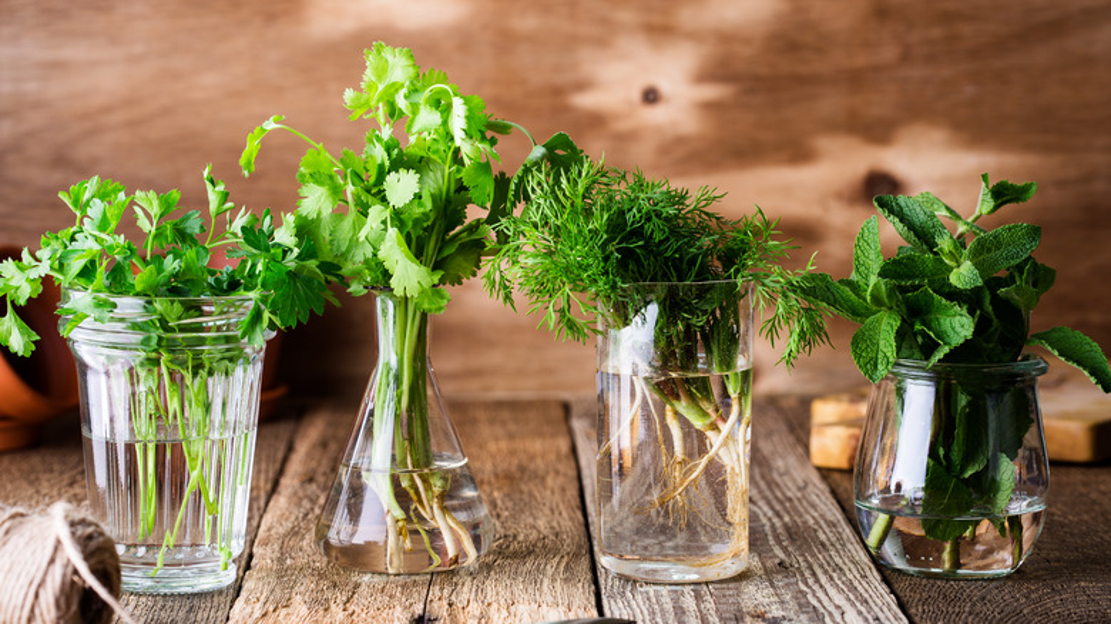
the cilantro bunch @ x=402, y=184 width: 4 inches.
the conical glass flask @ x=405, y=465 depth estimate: 29 inches.
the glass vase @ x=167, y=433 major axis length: 5 inches.
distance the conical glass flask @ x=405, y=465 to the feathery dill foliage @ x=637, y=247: 5 inches.
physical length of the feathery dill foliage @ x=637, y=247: 6 inches.
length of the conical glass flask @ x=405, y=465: 5 inches.
